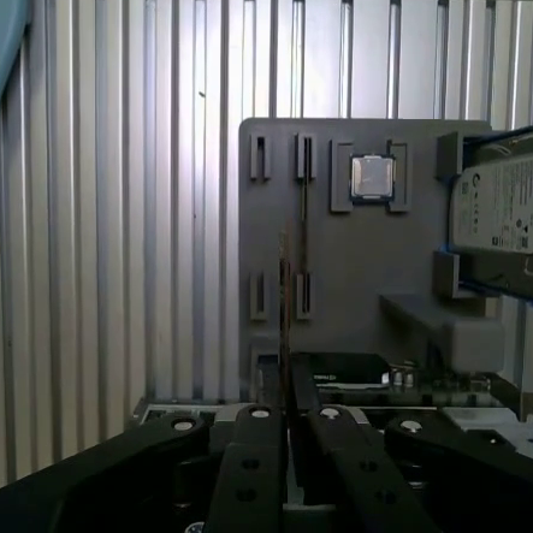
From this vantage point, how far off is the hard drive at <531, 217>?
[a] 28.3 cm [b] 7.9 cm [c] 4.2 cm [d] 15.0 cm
a
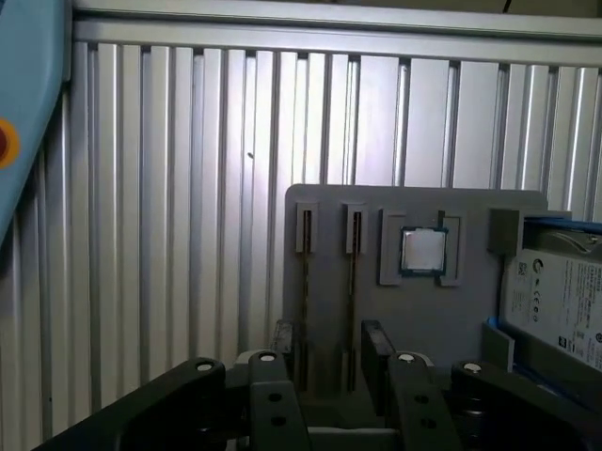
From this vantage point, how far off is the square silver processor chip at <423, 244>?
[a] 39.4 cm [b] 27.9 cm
b
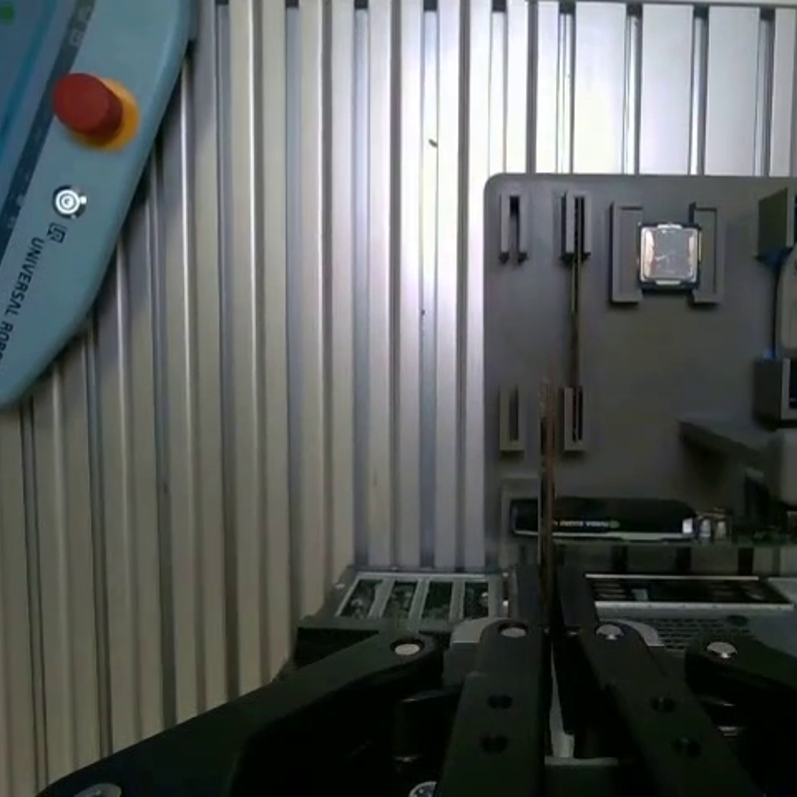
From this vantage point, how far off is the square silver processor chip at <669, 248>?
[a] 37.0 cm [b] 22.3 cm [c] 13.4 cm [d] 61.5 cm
a
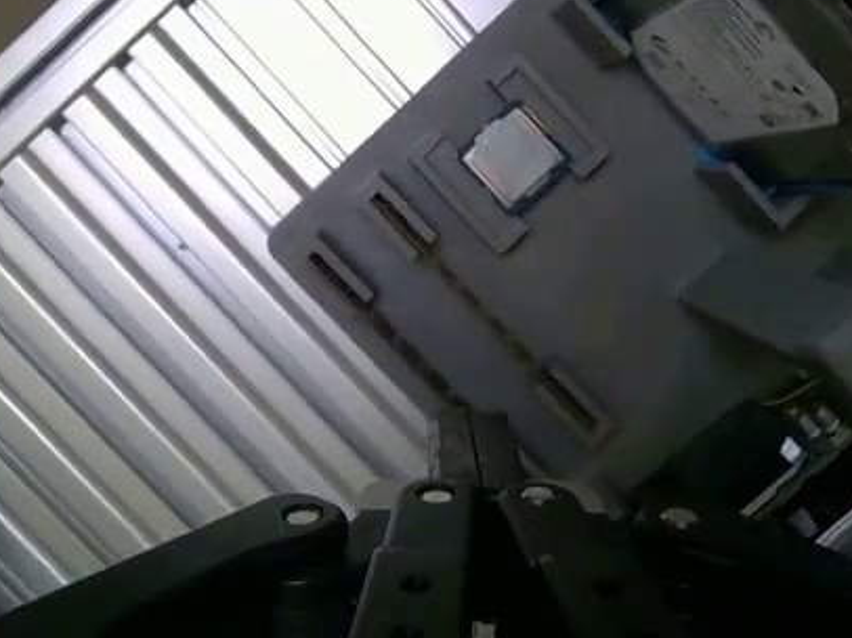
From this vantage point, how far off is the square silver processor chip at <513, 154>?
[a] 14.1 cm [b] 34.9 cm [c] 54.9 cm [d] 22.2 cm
b
